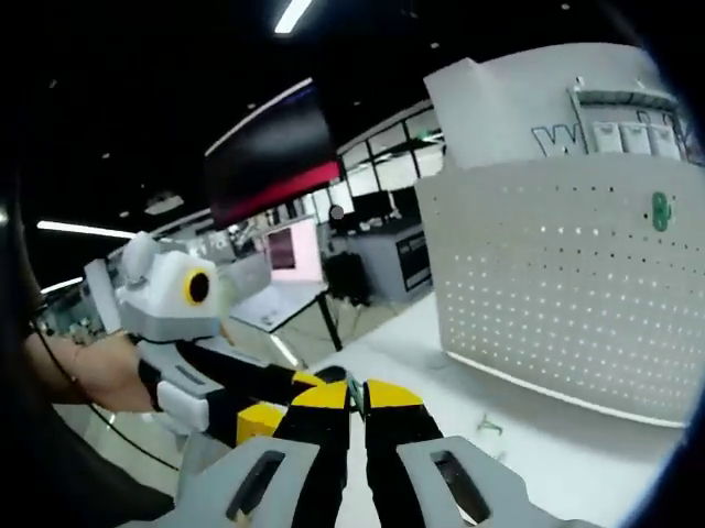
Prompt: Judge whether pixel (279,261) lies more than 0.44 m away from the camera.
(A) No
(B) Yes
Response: B

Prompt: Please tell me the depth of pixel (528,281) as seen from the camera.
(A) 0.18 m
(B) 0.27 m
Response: B

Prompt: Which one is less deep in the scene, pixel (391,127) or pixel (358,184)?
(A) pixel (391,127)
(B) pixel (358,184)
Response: A

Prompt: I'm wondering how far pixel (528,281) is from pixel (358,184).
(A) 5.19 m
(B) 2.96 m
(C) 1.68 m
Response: A

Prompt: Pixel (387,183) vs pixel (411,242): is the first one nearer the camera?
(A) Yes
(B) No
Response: B

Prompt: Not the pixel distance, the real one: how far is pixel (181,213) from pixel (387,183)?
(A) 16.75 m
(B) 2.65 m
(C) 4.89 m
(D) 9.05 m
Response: C

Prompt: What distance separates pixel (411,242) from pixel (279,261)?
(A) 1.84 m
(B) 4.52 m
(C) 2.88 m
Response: A

